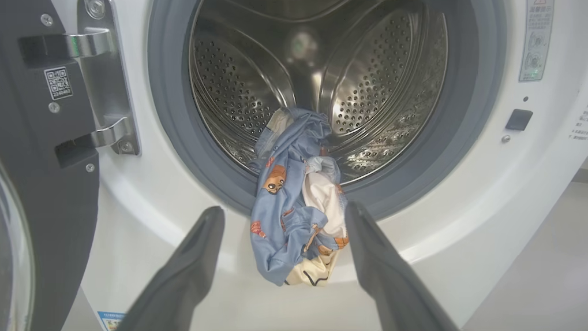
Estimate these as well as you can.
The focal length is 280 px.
Check: the drum at 326,46 nearer than 1000 millimeters to camera?
yes
the depth at the spot at 250,321? Tell me briefly.
412 millimeters.
Judging by depth only, is the spot at 513,12 nearer to the viewer than the spot at 62,102?
no
